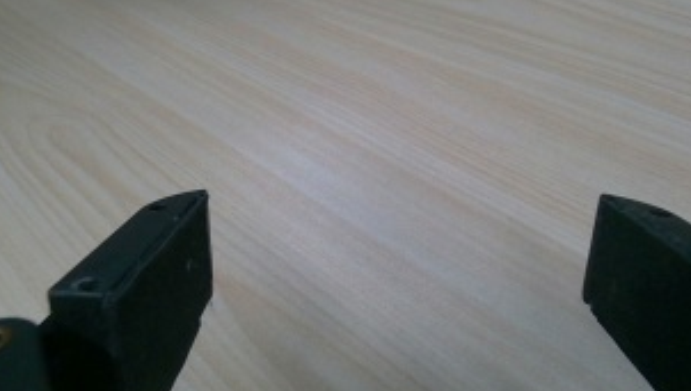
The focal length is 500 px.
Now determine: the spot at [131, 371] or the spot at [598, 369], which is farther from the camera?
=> spot at [598, 369]
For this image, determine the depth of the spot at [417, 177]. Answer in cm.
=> 16.4
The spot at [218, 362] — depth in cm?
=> 13.3
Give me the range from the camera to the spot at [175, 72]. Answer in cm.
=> 21.2
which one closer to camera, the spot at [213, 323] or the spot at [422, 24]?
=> spot at [213, 323]
